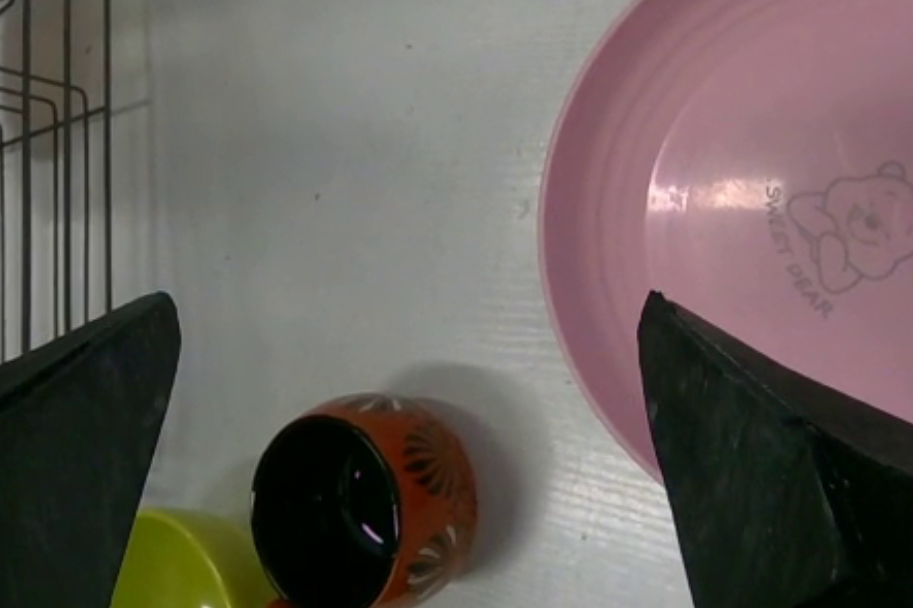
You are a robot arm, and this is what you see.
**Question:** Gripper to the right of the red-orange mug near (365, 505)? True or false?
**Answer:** True

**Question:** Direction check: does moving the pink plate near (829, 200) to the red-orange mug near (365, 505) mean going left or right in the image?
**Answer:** Left

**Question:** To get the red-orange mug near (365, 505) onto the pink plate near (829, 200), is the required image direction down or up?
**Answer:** Up

